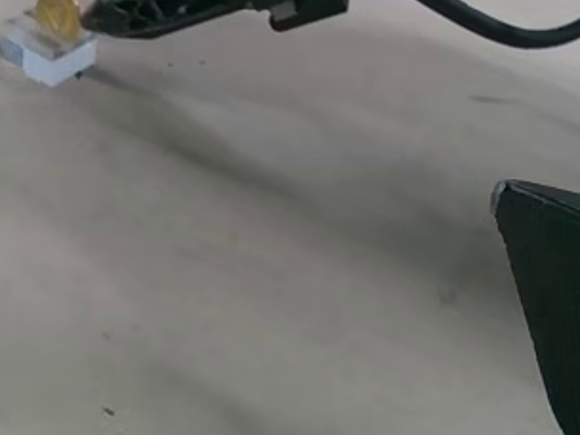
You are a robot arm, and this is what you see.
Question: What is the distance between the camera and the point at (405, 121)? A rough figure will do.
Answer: Approximately 33 centimetres.

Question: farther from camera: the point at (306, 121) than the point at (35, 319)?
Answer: Yes.

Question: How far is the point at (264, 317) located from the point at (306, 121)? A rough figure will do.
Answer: Approximately 11 centimetres.

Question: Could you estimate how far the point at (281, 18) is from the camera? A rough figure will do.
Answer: Approximately 26 centimetres.

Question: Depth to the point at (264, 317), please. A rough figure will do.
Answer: Approximately 23 centimetres.

